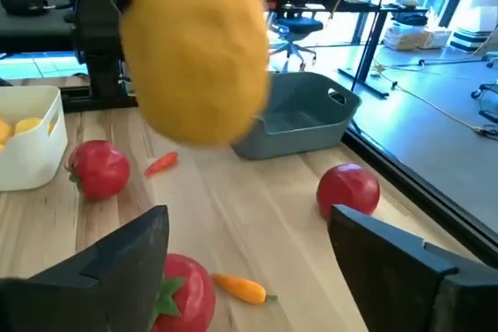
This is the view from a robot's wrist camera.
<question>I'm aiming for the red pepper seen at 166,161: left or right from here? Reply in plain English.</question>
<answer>Left!</answer>
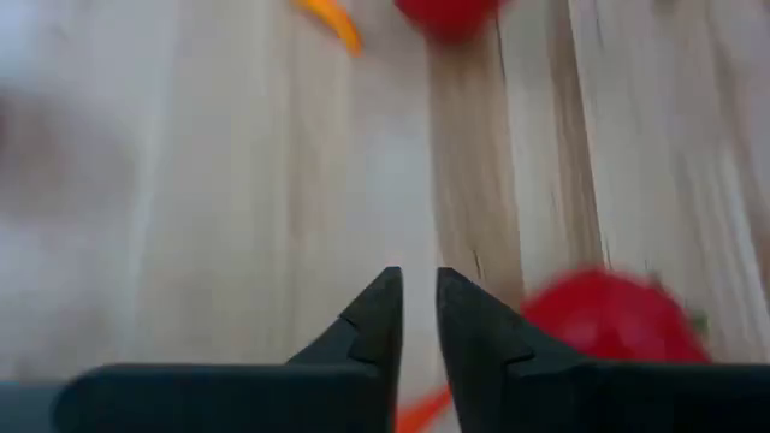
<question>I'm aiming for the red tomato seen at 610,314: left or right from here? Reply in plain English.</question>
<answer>Right!</answer>
